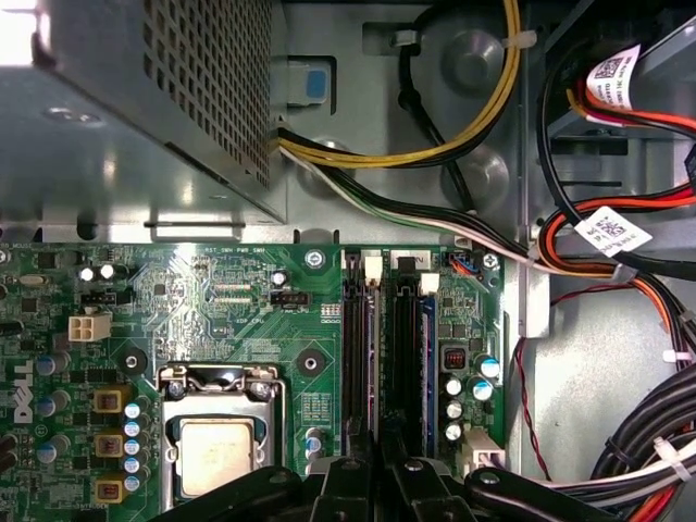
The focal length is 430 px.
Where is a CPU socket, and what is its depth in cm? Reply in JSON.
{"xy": [223, 410], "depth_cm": 17.4}
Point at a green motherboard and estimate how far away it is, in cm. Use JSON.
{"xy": [110, 326], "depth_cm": 17.8}
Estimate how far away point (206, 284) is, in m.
0.179
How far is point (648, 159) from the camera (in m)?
0.182
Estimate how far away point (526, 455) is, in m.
0.187
